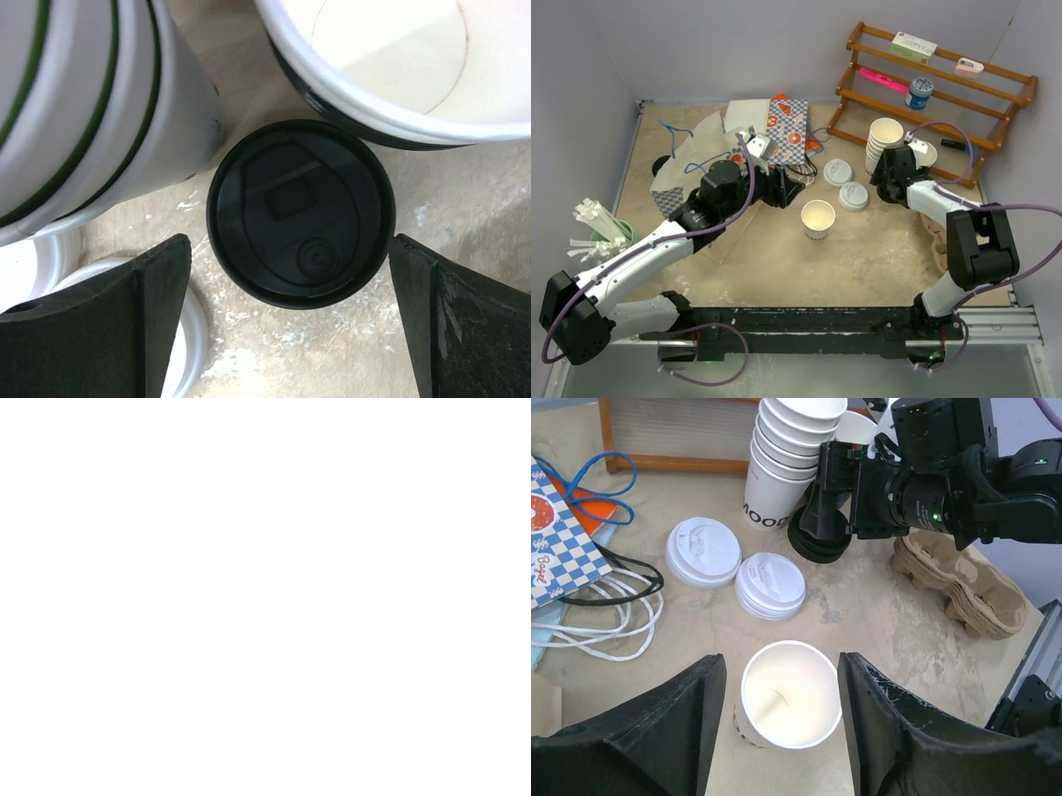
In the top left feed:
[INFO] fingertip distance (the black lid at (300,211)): 15 mm
